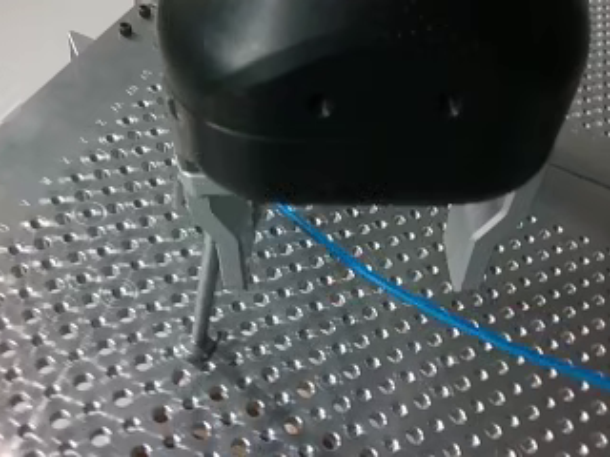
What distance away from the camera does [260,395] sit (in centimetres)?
28.9

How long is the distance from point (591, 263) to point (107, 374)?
319mm

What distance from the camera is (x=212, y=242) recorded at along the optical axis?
0.232m

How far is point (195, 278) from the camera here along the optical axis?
0.324 m

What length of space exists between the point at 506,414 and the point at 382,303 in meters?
0.090

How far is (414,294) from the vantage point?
347 mm

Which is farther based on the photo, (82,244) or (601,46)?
(601,46)

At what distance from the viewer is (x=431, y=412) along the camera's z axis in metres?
0.303

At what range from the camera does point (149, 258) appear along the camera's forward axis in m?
0.325

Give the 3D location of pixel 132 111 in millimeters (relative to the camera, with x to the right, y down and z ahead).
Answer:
(-116, -79, 394)

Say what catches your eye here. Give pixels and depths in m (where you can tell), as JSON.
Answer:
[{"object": "post", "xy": [206, 307], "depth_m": 0.266}, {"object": "cable", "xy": [473, 330]}]

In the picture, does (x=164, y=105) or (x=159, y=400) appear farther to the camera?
(x=164, y=105)

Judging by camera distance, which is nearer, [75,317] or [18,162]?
[75,317]

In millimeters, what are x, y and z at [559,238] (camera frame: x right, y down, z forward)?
(179, 7, 407)

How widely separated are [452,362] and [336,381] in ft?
0.235

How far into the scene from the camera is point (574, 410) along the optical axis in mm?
322

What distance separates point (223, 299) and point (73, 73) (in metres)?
0.205

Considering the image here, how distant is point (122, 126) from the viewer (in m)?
0.383
